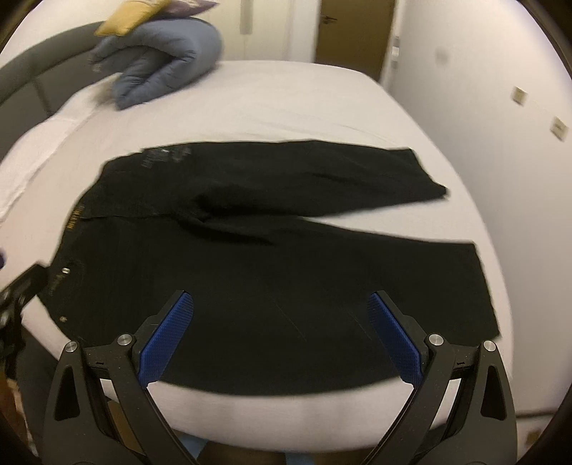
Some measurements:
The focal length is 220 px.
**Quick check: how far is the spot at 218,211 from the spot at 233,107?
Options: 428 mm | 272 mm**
428 mm

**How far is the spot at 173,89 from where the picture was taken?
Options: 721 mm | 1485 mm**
721 mm

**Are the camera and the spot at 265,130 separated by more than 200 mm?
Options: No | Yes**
Yes

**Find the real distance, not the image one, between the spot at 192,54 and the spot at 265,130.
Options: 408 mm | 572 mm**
572 mm

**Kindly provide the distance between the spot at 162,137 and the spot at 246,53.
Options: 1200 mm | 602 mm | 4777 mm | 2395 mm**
2395 mm

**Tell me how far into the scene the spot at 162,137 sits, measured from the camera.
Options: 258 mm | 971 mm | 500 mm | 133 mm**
500 mm

